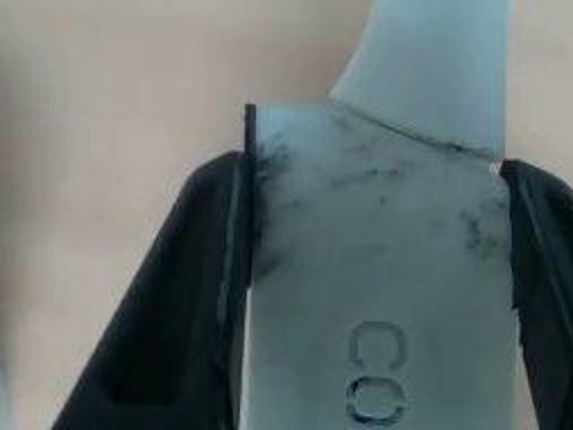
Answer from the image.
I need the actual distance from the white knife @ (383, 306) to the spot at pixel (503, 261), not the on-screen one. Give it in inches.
0.9 inches

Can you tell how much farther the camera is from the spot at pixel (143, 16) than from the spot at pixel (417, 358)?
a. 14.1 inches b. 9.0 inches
a.

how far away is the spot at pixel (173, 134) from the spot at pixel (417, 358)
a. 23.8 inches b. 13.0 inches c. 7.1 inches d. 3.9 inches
b.

